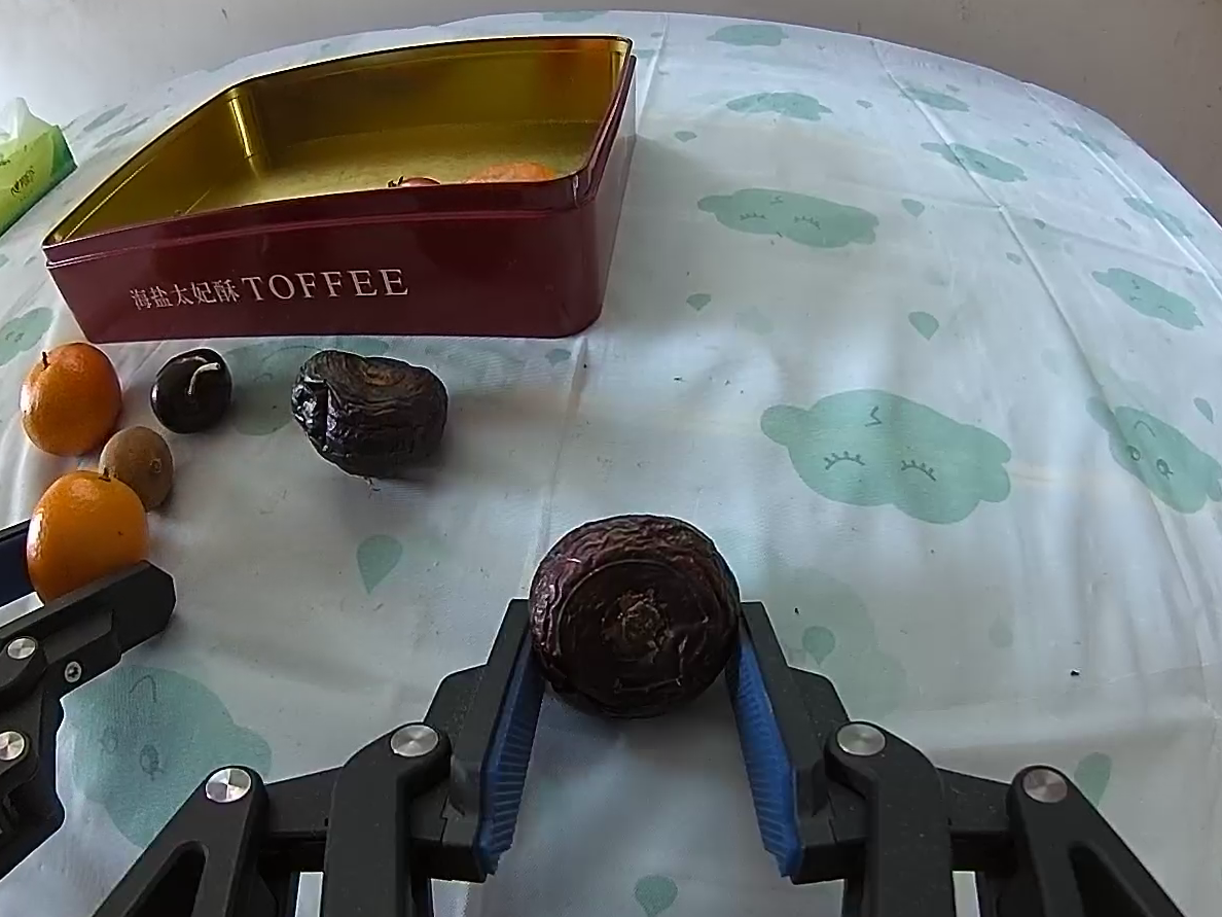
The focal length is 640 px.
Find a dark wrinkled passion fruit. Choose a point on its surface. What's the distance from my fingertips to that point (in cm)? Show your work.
Where the fingertips would meet: pixel (640, 635), depth ≈ 12.9 cm
Dark wrinkled passion fruit: pixel (635, 599), depth ≈ 10.4 cm
Ahead = object depth - fingertip depth = 10.4 - 12.9 = -2.5 cm
Right of the fingertips ≈ -0.1 cm
Down from the fingertips ≈ -1.3 cm
Total distance = √(ahead² + right² + down²) = √((-2.5)² + (-0.1)² + (-1.3)²) = 2.8 cm
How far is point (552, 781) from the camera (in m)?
0.108
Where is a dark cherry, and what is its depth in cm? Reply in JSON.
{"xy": [194, 386], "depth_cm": 15.2}
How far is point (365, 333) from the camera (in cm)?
18.9
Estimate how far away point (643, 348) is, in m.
0.183
